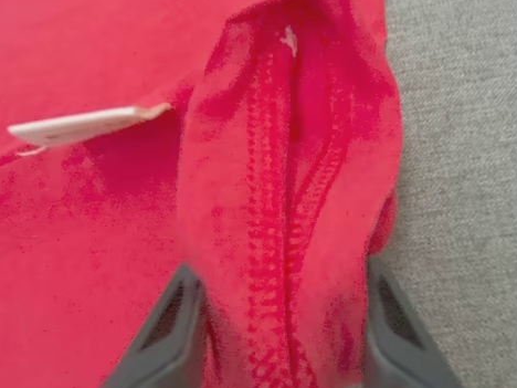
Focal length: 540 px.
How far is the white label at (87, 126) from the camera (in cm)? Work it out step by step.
Actual span ~ 3.9 cm
Edges: (17, 138), (161, 114)
Span in the image = sqrt((161 - 17)**2 + (138 - 114)**2) = 146 px
Distance = focal length * actual span / span in the image = 540 * 3.9 / 146 = 14.4 cm
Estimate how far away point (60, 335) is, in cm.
15.0
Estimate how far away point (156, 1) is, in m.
0.189
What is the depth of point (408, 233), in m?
0.134
